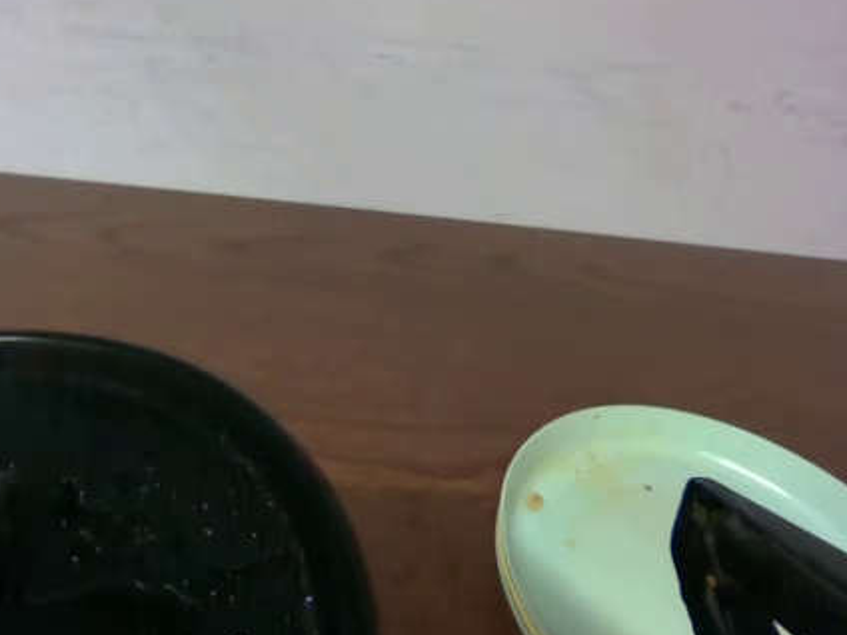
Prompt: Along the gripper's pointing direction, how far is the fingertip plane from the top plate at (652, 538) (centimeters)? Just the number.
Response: 15.3

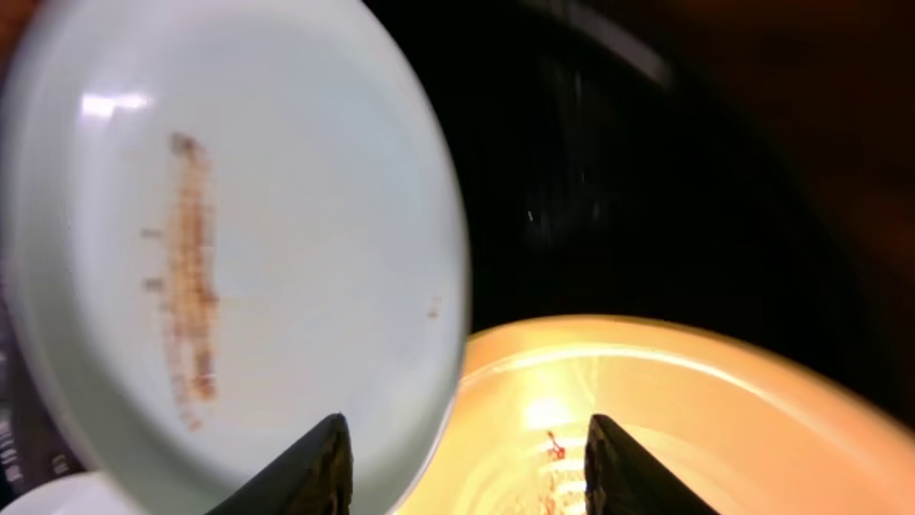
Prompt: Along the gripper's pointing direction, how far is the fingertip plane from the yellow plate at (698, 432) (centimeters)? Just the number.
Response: 3.2

